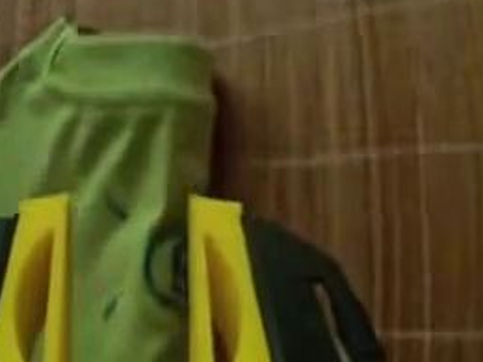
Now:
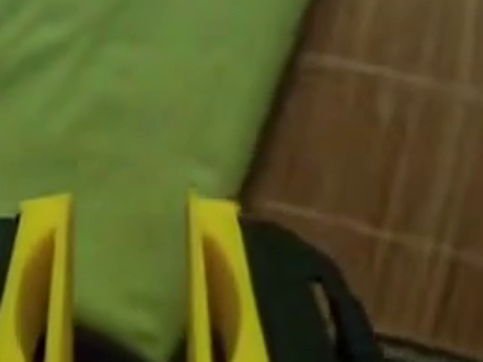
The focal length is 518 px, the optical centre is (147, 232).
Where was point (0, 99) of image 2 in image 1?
out of view
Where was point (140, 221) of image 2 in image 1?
out of view
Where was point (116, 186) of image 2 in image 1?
out of view
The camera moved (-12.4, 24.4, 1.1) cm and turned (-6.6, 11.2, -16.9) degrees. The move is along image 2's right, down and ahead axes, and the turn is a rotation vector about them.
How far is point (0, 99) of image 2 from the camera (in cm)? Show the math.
Same point in image 1: out of view, so can't triangulate
Depth ≈ 29.8 cm
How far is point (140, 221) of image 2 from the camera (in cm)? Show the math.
Same point in image 1: out of view, so can't triangulate
Depth ≈ 25.5 cm
